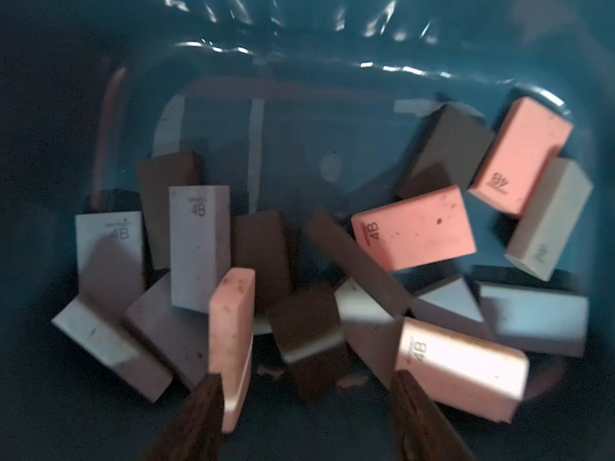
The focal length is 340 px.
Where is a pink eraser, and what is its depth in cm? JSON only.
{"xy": [234, 300], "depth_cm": 11.0}
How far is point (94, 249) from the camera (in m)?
0.140
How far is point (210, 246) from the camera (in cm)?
12.6
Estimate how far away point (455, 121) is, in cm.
14.8
